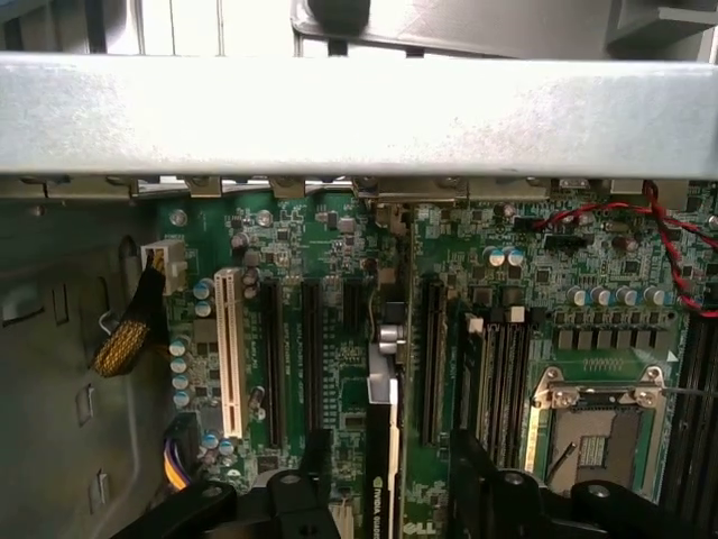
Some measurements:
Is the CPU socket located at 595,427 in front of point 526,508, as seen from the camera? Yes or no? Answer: No.
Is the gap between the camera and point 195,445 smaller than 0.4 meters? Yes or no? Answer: Yes.
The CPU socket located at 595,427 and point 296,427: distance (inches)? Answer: 6.5 inches.
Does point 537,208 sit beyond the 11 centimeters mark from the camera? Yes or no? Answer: Yes.
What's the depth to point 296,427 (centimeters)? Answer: 23.9 centimeters.
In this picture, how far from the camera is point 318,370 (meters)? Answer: 0.232 meters.
